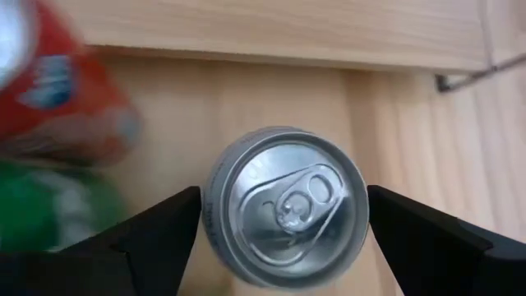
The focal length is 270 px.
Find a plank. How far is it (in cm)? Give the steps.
Position in the image: (382, 34)
Edges: (85, 36), (482, 36)
Apparent size = 482 − 85 = 397 px
Real size ≈ 31.2 cm
Distance = focal length × real size ÷ apparent size = 270 × 31.2 ÷ 397 = 21.2 cm
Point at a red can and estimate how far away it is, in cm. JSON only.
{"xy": [70, 122], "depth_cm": 12.0}
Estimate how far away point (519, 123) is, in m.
0.280
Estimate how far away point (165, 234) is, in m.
0.076
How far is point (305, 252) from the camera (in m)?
0.100
